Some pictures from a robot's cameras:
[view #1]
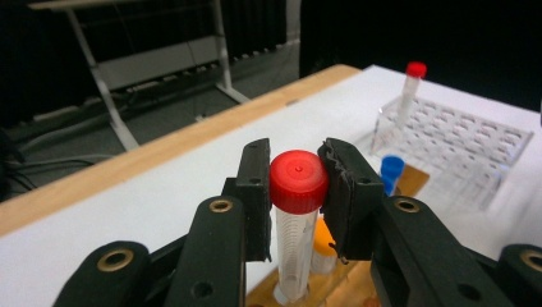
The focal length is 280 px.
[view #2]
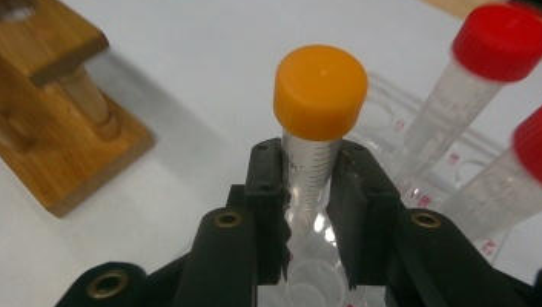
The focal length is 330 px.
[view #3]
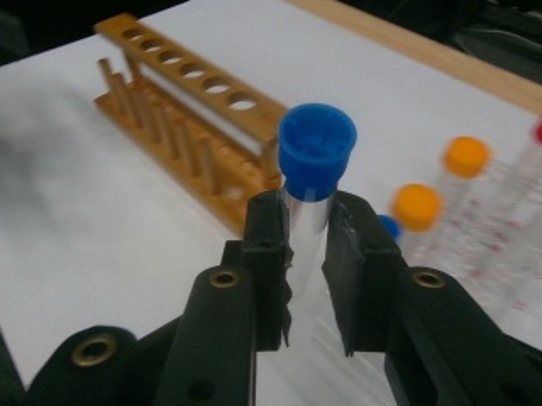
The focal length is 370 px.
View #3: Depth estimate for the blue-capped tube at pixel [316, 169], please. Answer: 6.6 cm
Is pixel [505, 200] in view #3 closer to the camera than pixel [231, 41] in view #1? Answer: Yes
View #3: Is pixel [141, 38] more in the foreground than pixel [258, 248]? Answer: No
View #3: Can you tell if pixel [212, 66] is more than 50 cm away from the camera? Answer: No
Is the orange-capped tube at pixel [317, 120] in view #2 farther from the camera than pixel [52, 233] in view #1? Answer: No
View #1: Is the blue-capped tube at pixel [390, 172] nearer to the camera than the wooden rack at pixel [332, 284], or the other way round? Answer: The wooden rack
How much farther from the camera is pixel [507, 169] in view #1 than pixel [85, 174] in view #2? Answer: 9.9 cm
